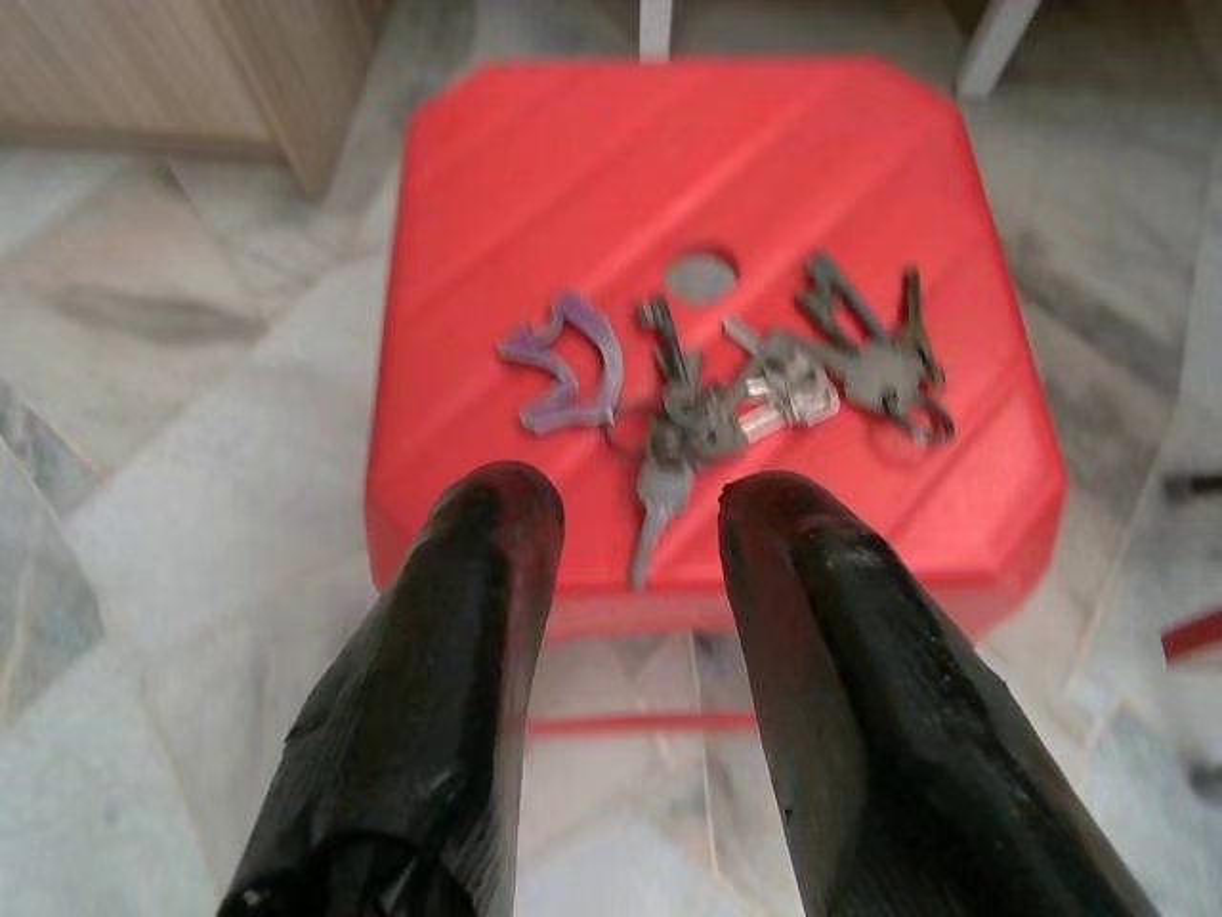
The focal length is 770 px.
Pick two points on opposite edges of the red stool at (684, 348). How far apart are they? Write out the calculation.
Real span ~ 25.3 cm
Opposite edges: (384, 348), (1028, 348)
Apparent span = 1028 - 384 = 644 px
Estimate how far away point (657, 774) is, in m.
0.659
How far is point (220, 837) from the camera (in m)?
0.649
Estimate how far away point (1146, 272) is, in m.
0.857
